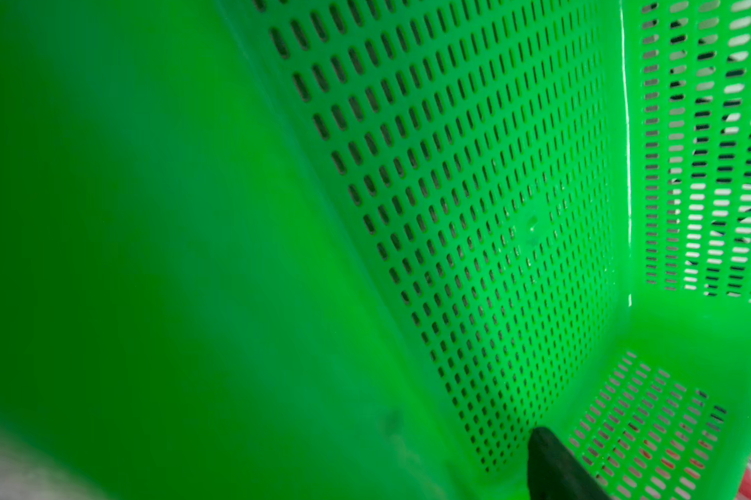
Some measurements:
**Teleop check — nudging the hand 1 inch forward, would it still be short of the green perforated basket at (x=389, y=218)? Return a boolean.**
true

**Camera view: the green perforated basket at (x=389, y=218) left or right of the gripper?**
left

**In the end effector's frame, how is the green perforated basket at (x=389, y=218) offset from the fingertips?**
left 10 mm, up 42 mm, forward 61 mm

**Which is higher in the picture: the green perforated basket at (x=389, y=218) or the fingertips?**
the green perforated basket at (x=389, y=218)

